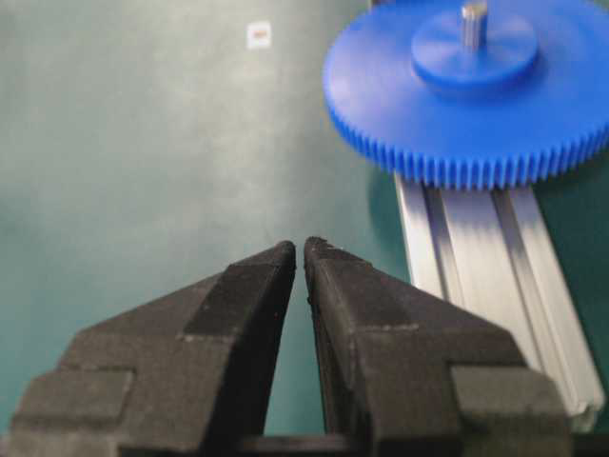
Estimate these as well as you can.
How far from the camera would you say point (578, 120) is in cm? Leave out the unit. Answer: 27.1
which one closer to camera, point (120, 100) or point (400, 301)? Answer: point (400, 301)
Is point (208, 216) at less than 50 cm from the camera? Answer: Yes.
Work out how far point (246, 209) is from the camera's viewpoint. Report lengths in cm. Leave out the unit. Answer: 34.6
Between point (316, 154) and point (424, 312), which is further from where the shot was taken? Answer: point (316, 154)
